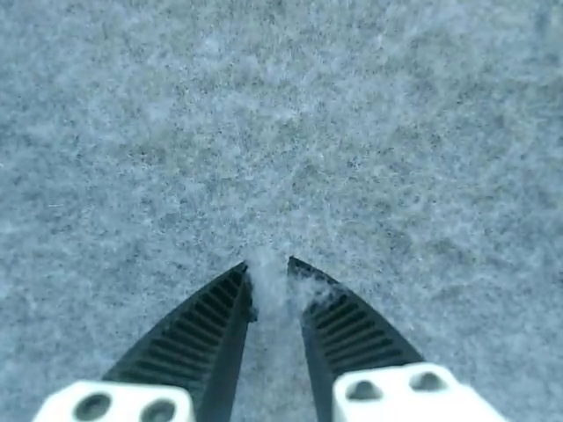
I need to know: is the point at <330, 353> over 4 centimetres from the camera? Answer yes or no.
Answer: yes
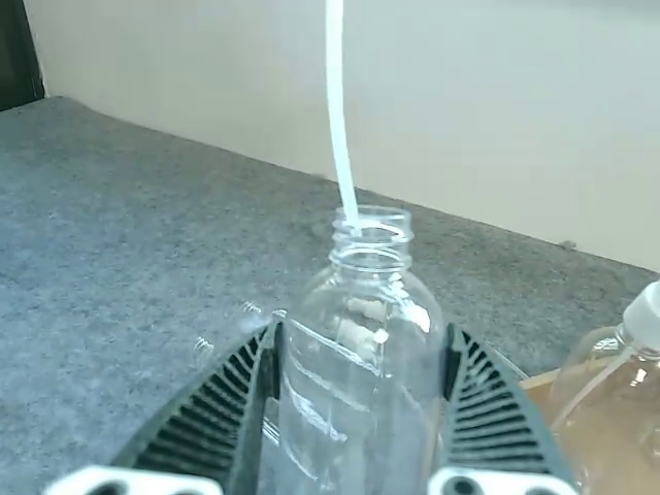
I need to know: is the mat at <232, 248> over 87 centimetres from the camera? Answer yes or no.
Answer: no
